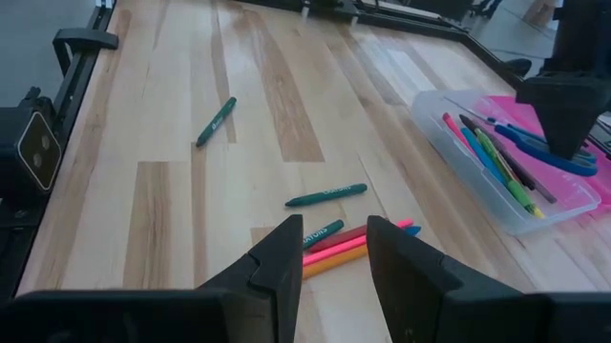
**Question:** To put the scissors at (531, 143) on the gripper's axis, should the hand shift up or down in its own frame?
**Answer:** Down.

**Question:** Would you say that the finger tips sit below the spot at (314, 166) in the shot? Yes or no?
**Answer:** Yes.

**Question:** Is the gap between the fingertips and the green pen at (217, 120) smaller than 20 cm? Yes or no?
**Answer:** No.

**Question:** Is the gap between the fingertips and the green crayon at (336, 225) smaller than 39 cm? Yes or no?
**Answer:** Yes.

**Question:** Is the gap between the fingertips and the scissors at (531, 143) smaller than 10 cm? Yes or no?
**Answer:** No.

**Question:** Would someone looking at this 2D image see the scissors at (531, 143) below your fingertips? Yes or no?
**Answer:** No.

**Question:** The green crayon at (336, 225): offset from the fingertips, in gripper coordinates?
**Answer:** Right: 1.5 cm, down: 8.1 cm, forward: 14.1 cm.

